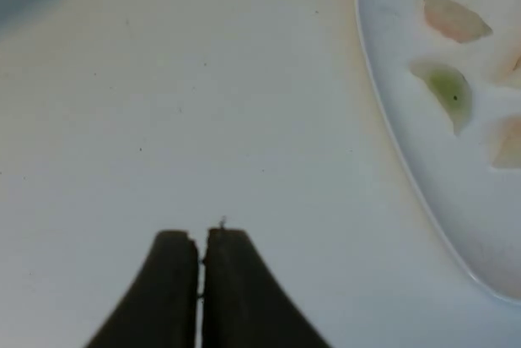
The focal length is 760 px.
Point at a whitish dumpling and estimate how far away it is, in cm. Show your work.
Pixel: (451, 18)
Edges: (423, 5), (484, 36)
Apparent size = √((484 - 423)² + (36 - 5)²) = 68 px
Actual size ≈ 4.4 cm
Distance = focal length × actual size / apparent size = 760 × 4.4 / 68 = 49.2 cm
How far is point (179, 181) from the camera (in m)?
0.455
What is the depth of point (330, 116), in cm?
47.5
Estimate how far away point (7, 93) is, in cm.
47.8
